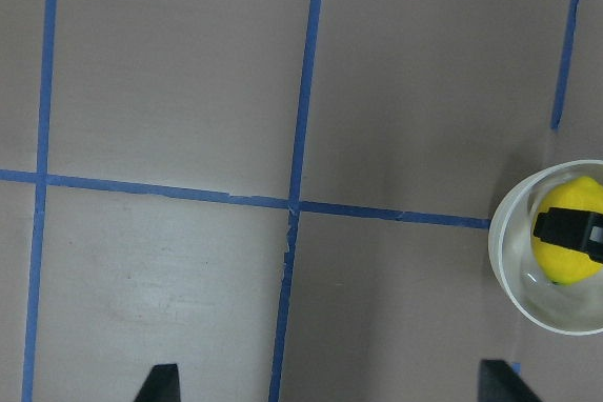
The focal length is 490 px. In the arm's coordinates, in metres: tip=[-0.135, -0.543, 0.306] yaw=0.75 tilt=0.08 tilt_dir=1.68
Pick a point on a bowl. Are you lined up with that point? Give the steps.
Bowl: at (585, 307)
Going straight down, the gripper lands at: (289, 239)
Offset right in the picture: about 0.269 m
Offset up in the picture: about -0.063 m
Picture right, in the arm's axes = (cos(yaw), sin(yaw)) = (cos(0.75), sin(0.75)) = (0.732, 0.682)
Picture up, in the arm's axes = (-sin(yaw), cos(yaw)) = (-0.682, 0.732)
Move = offset right * picture right + offset up * picture up = 0.269 * (0.732, 0.682) + (-0.063) * (-0.682, 0.732) = (0.240, 0.137) m
Goal = tip + move = (-0.135, -0.543) + (0.240, 0.137) = (0.105, -0.406) m
Length of the move = sqrt(0.240^2 + 0.137^2) = 0.276 m
Lined up (within 0.02 m)? 0.276 >= 0.02, so no
